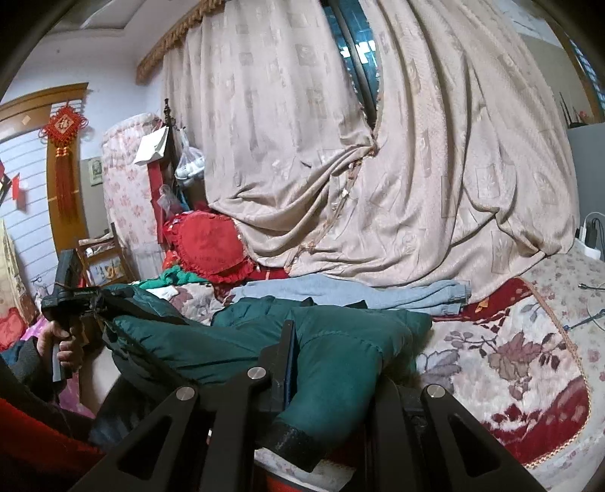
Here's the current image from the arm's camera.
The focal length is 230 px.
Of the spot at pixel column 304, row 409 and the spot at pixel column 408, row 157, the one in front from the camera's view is the spot at pixel column 304, row 409.
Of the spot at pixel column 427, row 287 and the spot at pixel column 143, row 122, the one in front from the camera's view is the spot at pixel column 427, row 287.
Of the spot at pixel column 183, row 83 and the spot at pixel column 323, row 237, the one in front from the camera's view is the spot at pixel column 323, row 237.
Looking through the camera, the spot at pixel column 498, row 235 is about 50.3 cm away.
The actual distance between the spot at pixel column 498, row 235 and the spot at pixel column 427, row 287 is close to 28.0 cm.
